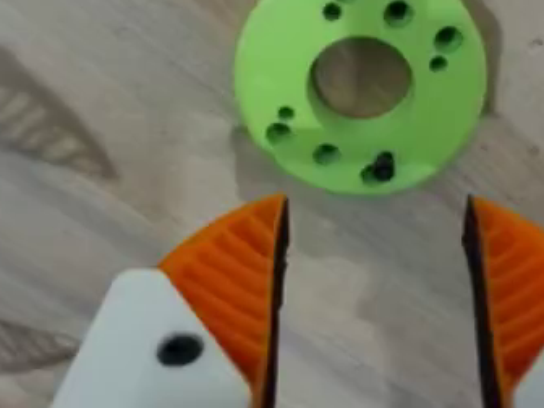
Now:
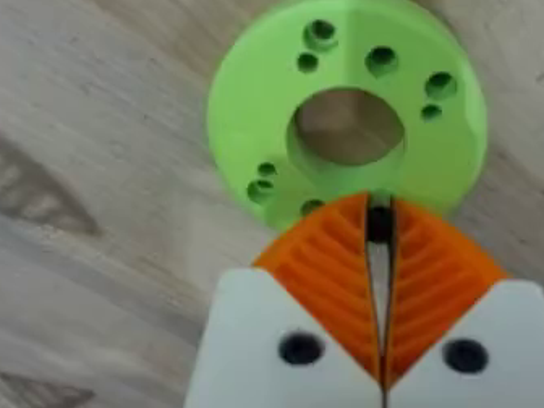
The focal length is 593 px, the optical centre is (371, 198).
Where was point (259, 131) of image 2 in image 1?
[282, 76]
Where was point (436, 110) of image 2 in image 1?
[443, 63]
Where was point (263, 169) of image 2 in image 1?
[282, 112]
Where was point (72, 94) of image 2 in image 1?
[105, 38]
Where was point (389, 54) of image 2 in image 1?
[404, 7]
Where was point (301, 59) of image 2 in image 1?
[327, 8]
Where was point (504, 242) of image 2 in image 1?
[493, 198]
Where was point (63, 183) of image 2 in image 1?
[88, 126]
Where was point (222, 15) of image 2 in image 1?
out of view
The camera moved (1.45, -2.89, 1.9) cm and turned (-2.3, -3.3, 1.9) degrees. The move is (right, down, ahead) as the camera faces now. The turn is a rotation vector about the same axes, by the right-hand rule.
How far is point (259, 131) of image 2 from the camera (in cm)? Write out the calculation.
Same point in image 1: (282, 76)
Lens distortion: small
Corrected for the turn = (282, 76) rotated by (2.3, 3.3, -1.9) degrees = (312, 54)
Shift in y = 54 - 131 = -77 px
Pixels from centre = 54 - 198 = -144 px
Depth = (focal length * move down - pixels from centre * move ahead) / shift = (593 * (-2.89) - (-144) * 1.9) / (-77) = (-1713.77 - (-273.6)) / (-77) = -1440.17 / (-77) = 18.7 cm
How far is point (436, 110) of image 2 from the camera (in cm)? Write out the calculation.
Same point in image 1: (443, 63)
Lens distortion: small
Corrected for the turn = (443, 63) rotated by (2.3, 3.3, -1.9) degrees = (474, 34)
Shift in y = 34 - 110 = -76 px
Pixels from centre = 34 - 198 = -164 px
Depth = (focal length * move down - pixels from centre * move ahead) / shift = (593 * (-2.89) - (-164) * 1.9) / (-76) = (-1713.77 - (-311.6)) / (-76) = -1402.17 / (-76) = 18.4 cm
